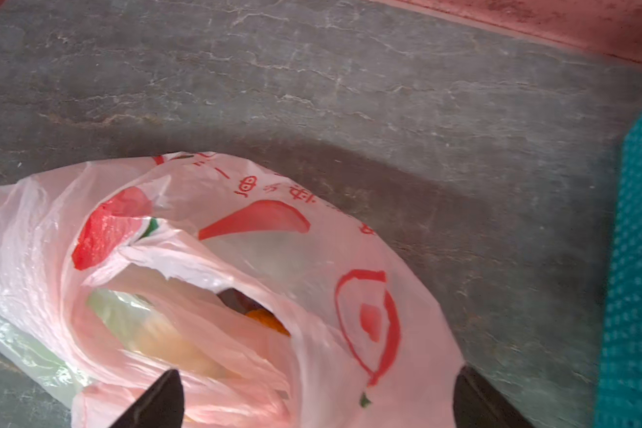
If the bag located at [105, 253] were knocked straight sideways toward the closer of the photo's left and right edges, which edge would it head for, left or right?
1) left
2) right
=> 1
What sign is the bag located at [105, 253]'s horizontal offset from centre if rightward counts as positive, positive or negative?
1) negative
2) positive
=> 1
